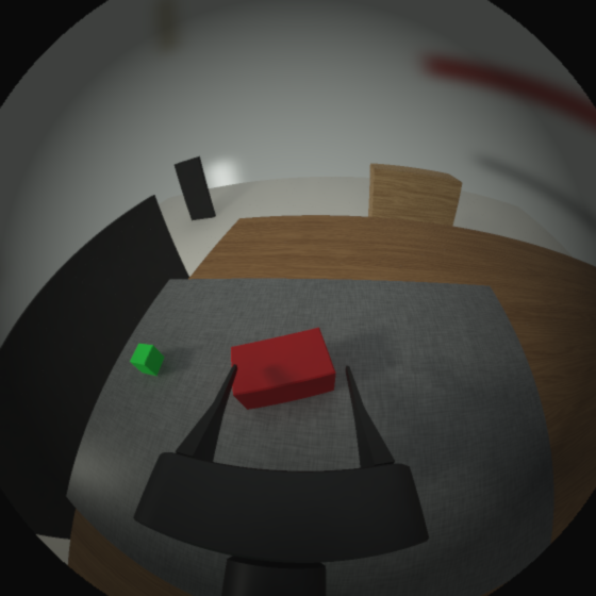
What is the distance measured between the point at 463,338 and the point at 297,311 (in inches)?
8.76

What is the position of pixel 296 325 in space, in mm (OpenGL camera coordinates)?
(-2, -33, -269)

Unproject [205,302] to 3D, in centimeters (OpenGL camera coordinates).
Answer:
(-14.0, -0.7, -31.5)

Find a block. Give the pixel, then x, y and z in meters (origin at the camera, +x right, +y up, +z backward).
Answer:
[282, 369], at (-0.013, -0.061, -0.180)

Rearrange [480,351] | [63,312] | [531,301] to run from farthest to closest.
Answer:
1. [63,312]
2. [531,301]
3. [480,351]

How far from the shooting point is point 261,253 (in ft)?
1.314

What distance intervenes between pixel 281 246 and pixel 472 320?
349mm

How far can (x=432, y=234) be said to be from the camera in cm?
40.7

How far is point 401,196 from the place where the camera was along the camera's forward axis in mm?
1073

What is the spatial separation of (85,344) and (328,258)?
59.0 cm

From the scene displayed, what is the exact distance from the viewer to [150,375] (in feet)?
0.745

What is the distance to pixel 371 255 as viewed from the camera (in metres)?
0.363

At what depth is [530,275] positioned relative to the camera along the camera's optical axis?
0.285m

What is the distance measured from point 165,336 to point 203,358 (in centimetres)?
8.3

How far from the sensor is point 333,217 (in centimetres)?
48.9

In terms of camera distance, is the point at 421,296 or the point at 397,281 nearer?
the point at 421,296

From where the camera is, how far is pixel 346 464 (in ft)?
0.487

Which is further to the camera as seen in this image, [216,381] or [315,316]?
[315,316]
